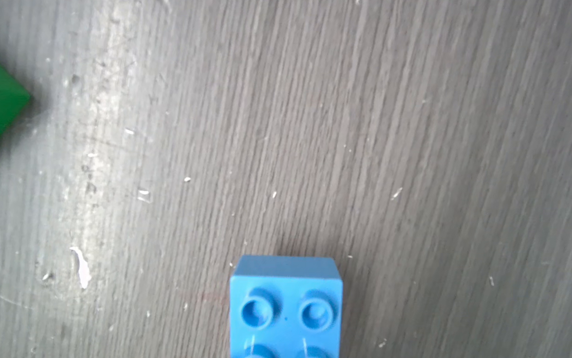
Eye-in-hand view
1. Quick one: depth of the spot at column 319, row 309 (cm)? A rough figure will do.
9
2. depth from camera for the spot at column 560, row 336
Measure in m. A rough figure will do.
0.13
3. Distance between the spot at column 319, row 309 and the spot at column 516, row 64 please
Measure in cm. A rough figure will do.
12
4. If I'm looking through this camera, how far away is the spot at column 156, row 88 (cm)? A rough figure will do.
12
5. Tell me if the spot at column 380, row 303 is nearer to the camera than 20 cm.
Yes
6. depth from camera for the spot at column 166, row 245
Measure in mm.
120
